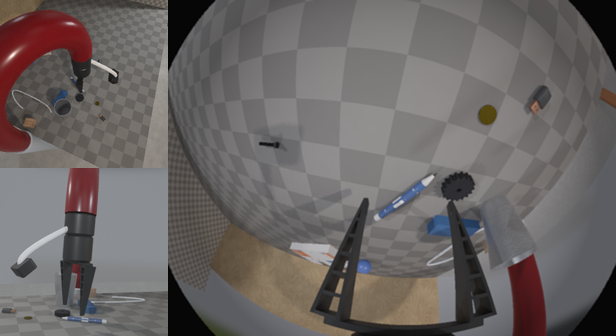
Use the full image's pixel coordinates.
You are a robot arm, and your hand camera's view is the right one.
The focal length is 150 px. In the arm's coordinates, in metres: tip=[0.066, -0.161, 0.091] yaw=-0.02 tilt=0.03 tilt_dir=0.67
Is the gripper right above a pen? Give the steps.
Pen: pixel (404, 197)
Where the gripper would land: (407, 181)
Gap right in the image ≈ -0.003 m
Gap up in the image ≈ -0.018 m
Image right, in the arm's axes = (cos(yaw), sin(yaw)) = (cos(-0.02), sin(-0.02)) = (1.000, -0.020)
Image up, in the arm's axes = (-sin(yaw), cos(yaw)) = (0.020, 1.000)
Move = gap right × image right + gap up × image up = -0.003 × (1.000, -0.020) + (-0.018) × (0.020, 1.000) = (-0.003, -0.018) m
Goal = tip + move = (0.066, -0.161) + (-0.003, -0.018) = (0.063, -0.179) m
Distance to move = √((-0.003)² + (-0.018)²) = 0.018 m
Lined up (within 0.02 m)? 0.018 < 0.02, so yes
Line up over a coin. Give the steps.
Coin: pixel (487, 114)
Where the gripper would land: (407, 181)
Gap right in the image ≈ 0.070 m
Gap up in the image ≈ 0.087 m
Image right, in the arm's axes = (cos(yaw), sin(yaw)) = (cos(-0.02), sin(-0.02)) = (1.000, -0.020)
Image up, in the arm's axes = (-sin(yaw), cos(yaw)) = (0.020, 1.000)
Move = gap right × image right + gap up × image up = 0.070 × (1.000, -0.020) + 0.087 × (0.020, 1.000) = (0.072, 0.086) m
Goal = tip + move = (0.066, -0.161) + (0.072, 0.086) = (0.138, -0.075) m
Distance to move = √(0.072² + 0.086²) = 0.112 m
Lined up already (within 0.02 m)? 0.112 ≥ 0.02, so no
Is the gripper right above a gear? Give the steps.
Gear: pixel (457, 183)
Where the gripper would land: (407, 181)
Gap right in the image ≈ 0.056 m
Gap up in the image ≈ 0.008 m
Image right, in the arm's axes = (cos(yaw), sin(yaw)) = (cos(-0.02), sin(-0.02)) = (1.000, -0.020)
Image up, in the arm's axes = (-sin(yaw), cos(yaw)) = (0.020, 1.000)
Move = gap right × image right + gap up × image up = 0.056 × (1.000, -0.020) + 0.008 × (0.020, 1.000) = (0.056, 0.007) m
Goal = tip + move = (0.066, -0.161) + (0.056, 0.007) = (0.122, -0.154) m
Distance to move = √(0.056² + 0.007²) = 0.056 m
Lined up (within 0.02 m)? 0.056 ≥ 0.02, so no
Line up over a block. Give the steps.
Block: pixel (443, 226)
Where the gripper would land: (407, 181)
Gap right in the image ≈ 0.058 m
Gap up in the image ≈ -0.074 m
Image right, in the arm's axes = (cos(yaw), sin(yaw)) = (cos(-0.02), sin(-0.02)) = (1.000, -0.020)
Image up, in the arm's axes = (-sin(yaw), cos(yaw)) = (0.020, 1.000)
Move = gap right × image right + gap up × image up = 0.058 × (1.000, -0.020) + (-0.074) × (0.020, 1.000) = (0.057, -0.075) m
Goal = tip + move = (0.066, -0.161) + (0.057, -0.075) = (0.123, -0.236) m
Distance to move = √(0.057² + (-0.075)²) = 0.094 m
Lined up already (within 0.02 m)? 0.094 ≥ 0.02, so no
